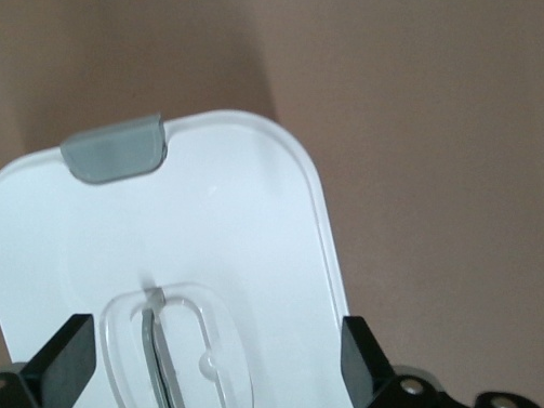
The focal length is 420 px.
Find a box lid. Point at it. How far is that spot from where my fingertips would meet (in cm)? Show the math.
Where the fingertips would meet: at (218, 338), depth ≈ 16.4 cm
Box lid: at (217, 235), depth ≈ 26.3 cm
Ahead = object depth - fingertip depth = 26.3 - 16.4 = 9.9 cm
Right of the fingertips ≈ -0.6 cm
Down from the fingertips ≈ -2.8 cm
Straight-line distance = √(ahead² + right² + down²) = √(9.9² + (-0.6)² + (-2.8)²) = 10.3 cm
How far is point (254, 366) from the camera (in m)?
0.28
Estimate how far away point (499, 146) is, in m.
0.39
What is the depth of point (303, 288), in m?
0.27
